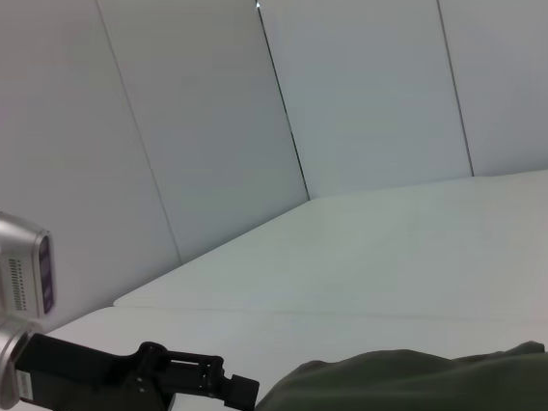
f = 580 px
**how far is the spot at 358,83 from the spot at 84,262 in real life
Tell me briefly.**
Straight line: 63.0 cm.

**Camera-to-spot at 84,262 range? Tell me briefly.**
I'd estimate 96.0 cm.

**Find the depth of the spot at 508,213. Tell me briefly.**
The depth is 81.0 cm.

